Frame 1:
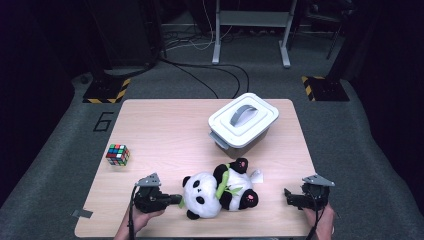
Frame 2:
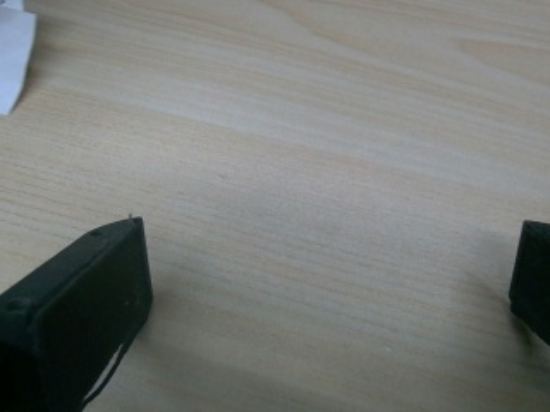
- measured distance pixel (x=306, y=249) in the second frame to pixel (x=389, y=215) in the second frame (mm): 27
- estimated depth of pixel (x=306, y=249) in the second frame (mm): 105
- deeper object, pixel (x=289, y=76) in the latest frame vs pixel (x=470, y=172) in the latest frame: pixel (x=289, y=76) in the latest frame
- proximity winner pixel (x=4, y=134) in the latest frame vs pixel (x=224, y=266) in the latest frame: pixel (x=224, y=266) in the latest frame
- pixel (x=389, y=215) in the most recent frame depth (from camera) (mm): 110
